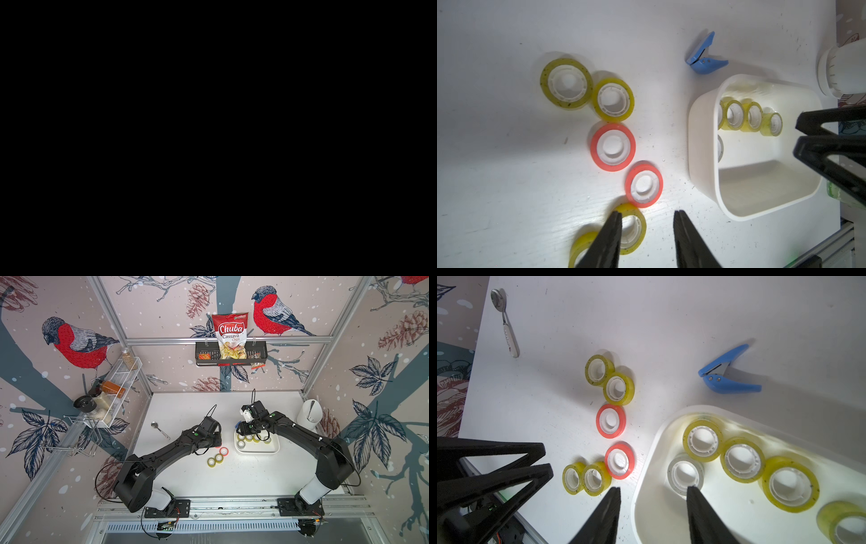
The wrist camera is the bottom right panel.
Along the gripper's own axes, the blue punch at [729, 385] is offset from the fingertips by 0.089 metres to the right, 0.033 metres up and 0.105 metres forward.
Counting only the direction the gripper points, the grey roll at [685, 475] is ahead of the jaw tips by 0.087 metres.
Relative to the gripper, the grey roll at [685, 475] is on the right.
